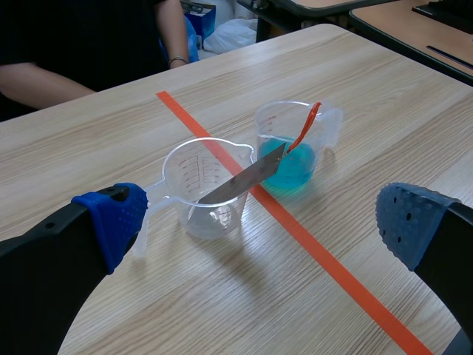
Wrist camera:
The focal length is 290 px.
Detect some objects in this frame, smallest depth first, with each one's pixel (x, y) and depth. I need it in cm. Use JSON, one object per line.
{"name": "orange tape strip", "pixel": [385, 319], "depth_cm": 29.1}
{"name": "clear plastic measuring cup", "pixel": [191, 171], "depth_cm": 34.6}
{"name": "clear plastic measuring cup", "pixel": [277, 122], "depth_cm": 39.7}
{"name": "white plastic bag", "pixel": [233, 34], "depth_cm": 196.6}
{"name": "blue box", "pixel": [203, 23], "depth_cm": 197.9}

